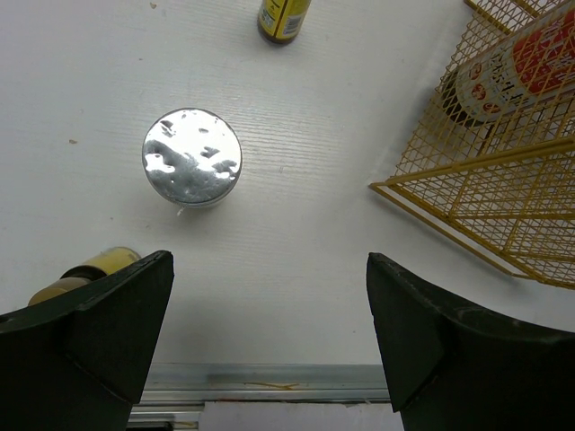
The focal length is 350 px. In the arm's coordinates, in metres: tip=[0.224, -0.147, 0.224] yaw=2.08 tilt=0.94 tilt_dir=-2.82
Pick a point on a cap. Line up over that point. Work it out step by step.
Cap: pixel (190, 148)
Where the gripper would land: (225, 241)
Gap right in the image ≈ -0.034 m
Gap up in the image ≈ 0.059 m
Image right, in the arm's axes = (cos(yaw), sin(yaw)) = (cos(2.08), sin(2.08)) = (-0.487, 0.873)
Image up, in the arm's axes = (-sin(yaw), cos(yaw)) = (-0.873, -0.487)
Move = gap right × image right + gap up × image up = -0.034 × (-0.487, 0.873) + 0.059 × (-0.873, -0.487) = (-0.035, -0.058) m
Target = tip + move = (0.224, -0.147) + (-0.035, -0.058) = (0.189, -0.205) m
Length of the move = √((-0.035)² + (-0.058)²) = 0.068 m
Lined up before the move (within 0.02 m)? 0.068 ≥ 0.02, so no
